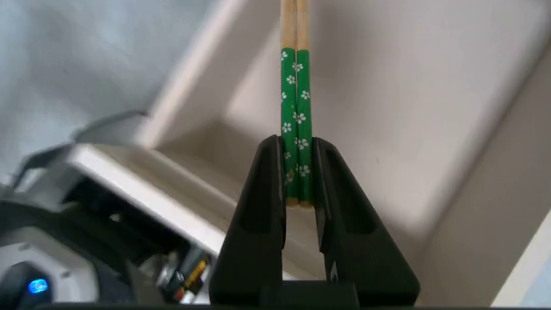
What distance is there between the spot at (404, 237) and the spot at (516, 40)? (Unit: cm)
28.2
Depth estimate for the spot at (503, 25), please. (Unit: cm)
34.8
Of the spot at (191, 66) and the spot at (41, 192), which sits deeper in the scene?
spot at (41, 192)
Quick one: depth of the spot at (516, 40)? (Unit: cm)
34.8
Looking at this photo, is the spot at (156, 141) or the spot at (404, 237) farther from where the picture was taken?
spot at (404, 237)
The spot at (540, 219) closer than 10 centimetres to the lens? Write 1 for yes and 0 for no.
0
